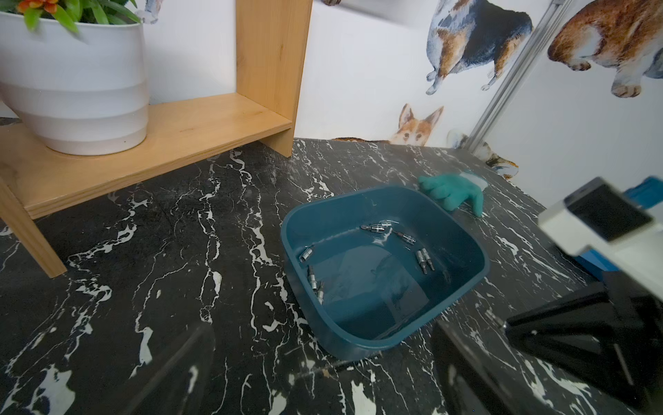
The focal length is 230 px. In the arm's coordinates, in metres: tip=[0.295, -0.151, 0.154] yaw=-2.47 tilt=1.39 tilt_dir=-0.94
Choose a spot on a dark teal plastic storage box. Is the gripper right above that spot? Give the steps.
Dark teal plastic storage box: pixel (359, 323)
Spot straight below the gripper: below the picture
Gap right in the picture ≈ 0.073 m
Gap up in the picture ≈ 0.082 m
Picture right, in the arm's axes = (cos(yaw), sin(yaw)) = (cos(-2.47), sin(-2.47)) = (-0.783, -0.622)
Picture up, in the arm's axes = (-sin(yaw), cos(yaw)) = (0.622, -0.783)
Move = gap right · picture right + gap up · picture up = 0.073 · (-0.783, -0.622) + 0.082 · (0.622, -0.783) = (-0.006, -0.110) m
Goal = tip + move = (0.295, -0.151) + (-0.006, -0.110) = (0.289, -0.261) m
Length of the move = √((-0.006)² + (-0.110)²) = 0.110 m
Lined up (within 0.02 m)? 0.110 ≥ 0.02, so no
